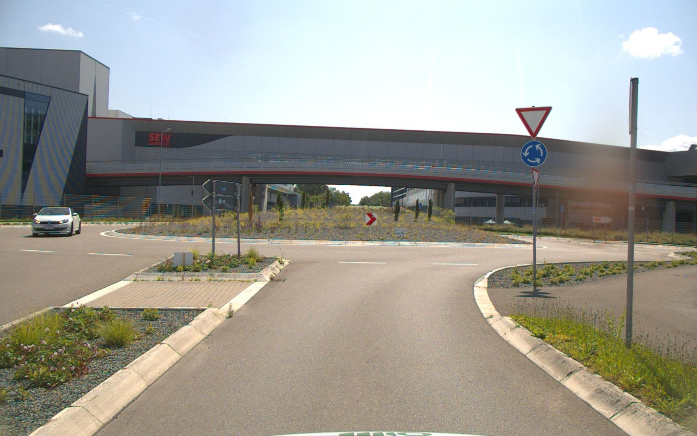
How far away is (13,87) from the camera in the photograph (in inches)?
2384

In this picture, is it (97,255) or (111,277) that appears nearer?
(111,277)

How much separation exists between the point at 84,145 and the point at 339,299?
66.3 m

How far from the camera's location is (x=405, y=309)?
9306 millimetres

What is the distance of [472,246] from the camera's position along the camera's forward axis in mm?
26146

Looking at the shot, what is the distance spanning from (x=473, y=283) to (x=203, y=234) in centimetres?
1776

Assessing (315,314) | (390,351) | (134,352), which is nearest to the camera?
(134,352)

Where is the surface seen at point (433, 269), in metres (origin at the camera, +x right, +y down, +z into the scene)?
(2.15, 1.44, 16.00)

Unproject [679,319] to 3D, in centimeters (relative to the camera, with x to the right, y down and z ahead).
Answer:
(490, 151, 884)

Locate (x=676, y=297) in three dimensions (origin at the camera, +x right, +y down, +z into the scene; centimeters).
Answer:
(610, 149, 1107)

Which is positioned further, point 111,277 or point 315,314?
point 111,277

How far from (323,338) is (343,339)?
26 cm

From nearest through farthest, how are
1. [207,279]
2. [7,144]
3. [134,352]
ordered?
[134,352] → [207,279] → [7,144]

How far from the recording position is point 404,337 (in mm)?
7225

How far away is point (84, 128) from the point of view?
223ft

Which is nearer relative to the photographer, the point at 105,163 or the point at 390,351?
the point at 390,351

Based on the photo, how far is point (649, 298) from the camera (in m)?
10.9

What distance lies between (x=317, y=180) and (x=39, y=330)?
6634 centimetres

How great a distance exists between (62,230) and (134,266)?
16123 mm

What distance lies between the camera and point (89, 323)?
22.8 feet

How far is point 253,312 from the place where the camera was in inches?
350

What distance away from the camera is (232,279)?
12.6 metres

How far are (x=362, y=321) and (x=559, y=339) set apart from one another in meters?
2.71
